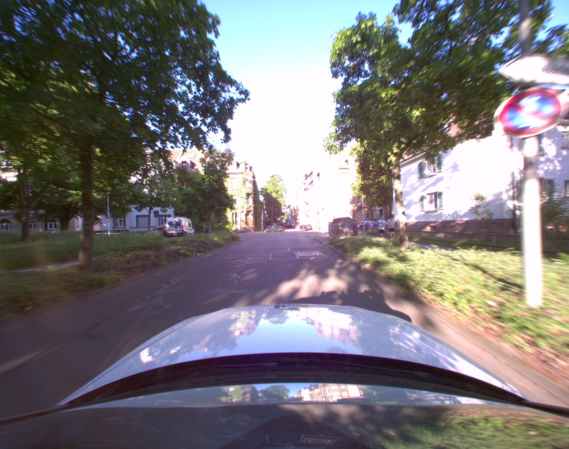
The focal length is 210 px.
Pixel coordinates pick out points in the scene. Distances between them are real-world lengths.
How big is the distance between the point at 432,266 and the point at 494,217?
1182 cm

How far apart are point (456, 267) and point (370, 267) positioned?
2610 millimetres

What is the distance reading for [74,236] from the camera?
13950 mm

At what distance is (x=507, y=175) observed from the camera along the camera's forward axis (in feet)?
39.1

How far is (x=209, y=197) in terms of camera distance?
1773 centimetres

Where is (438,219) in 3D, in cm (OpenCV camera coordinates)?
(1149, -29, 1630)

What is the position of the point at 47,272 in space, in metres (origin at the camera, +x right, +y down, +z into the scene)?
(-5.35, 1.07, 4.72)

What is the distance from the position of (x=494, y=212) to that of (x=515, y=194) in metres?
1.34

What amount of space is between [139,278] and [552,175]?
21.0 m

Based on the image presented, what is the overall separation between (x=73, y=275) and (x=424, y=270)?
26.1 feet

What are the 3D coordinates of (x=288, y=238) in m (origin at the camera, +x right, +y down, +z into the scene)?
(0.02, 1.54, 21.37)

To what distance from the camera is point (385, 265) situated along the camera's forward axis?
5895mm

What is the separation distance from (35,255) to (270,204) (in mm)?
59789

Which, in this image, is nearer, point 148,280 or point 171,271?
point 148,280

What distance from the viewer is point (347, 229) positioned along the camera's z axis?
51.2ft

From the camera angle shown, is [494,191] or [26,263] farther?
[494,191]

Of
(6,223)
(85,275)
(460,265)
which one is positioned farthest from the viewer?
(6,223)

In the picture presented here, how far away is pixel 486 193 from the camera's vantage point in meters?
12.8

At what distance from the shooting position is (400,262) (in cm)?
557

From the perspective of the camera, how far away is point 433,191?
16.6 m

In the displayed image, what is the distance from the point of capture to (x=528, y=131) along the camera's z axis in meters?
2.72

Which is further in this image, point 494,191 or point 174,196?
point 174,196

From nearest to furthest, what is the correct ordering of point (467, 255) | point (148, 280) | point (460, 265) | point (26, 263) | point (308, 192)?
1. point (460, 265)
2. point (467, 255)
3. point (148, 280)
4. point (26, 263)
5. point (308, 192)
